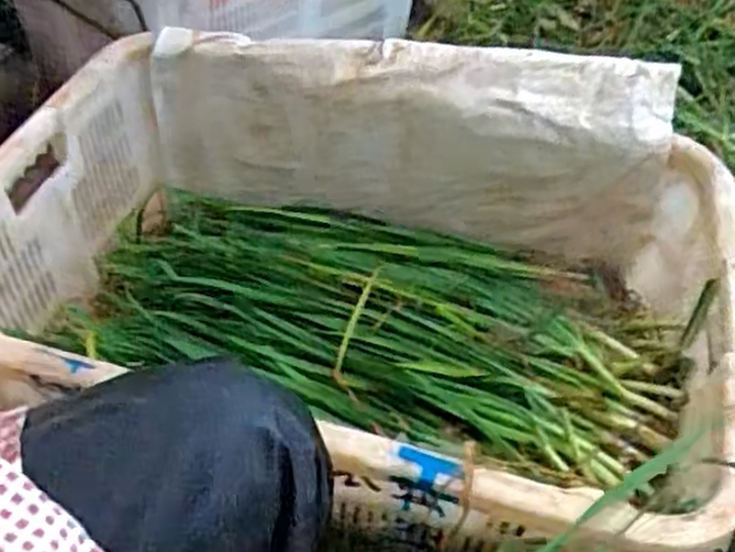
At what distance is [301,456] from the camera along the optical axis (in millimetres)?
432

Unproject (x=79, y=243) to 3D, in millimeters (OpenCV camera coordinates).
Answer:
(-323, -36, 879)

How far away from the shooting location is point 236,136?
94.6 centimetres

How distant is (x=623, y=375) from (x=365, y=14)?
90.7 centimetres

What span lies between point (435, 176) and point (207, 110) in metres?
0.282

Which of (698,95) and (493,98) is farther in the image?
(698,95)

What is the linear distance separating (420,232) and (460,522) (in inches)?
16.90

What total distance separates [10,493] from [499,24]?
1.290 m

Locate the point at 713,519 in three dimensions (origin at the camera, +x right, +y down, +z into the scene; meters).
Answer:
(0.225, 0.158, 0.516)

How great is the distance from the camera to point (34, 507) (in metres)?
0.360

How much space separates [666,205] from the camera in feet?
2.715

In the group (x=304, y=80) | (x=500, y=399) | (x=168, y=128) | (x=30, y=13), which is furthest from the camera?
(x=30, y=13)

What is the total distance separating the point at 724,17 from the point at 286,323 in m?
1.186

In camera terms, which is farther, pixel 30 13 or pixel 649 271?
pixel 30 13

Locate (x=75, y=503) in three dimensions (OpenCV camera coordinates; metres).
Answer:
(-0.148, 0.115, 0.395)

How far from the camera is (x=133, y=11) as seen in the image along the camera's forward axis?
1002 millimetres

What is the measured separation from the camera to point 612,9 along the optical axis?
4.649 feet

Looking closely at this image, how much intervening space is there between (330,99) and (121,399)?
535 mm

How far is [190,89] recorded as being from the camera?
91.5cm

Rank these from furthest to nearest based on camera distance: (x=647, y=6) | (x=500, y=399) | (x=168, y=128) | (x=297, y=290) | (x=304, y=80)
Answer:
(x=647, y=6) > (x=168, y=128) > (x=304, y=80) > (x=297, y=290) > (x=500, y=399)

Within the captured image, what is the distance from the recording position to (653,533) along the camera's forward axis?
0.506 m

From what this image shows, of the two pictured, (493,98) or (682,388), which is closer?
(682,388)

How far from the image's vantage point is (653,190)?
2.736ft
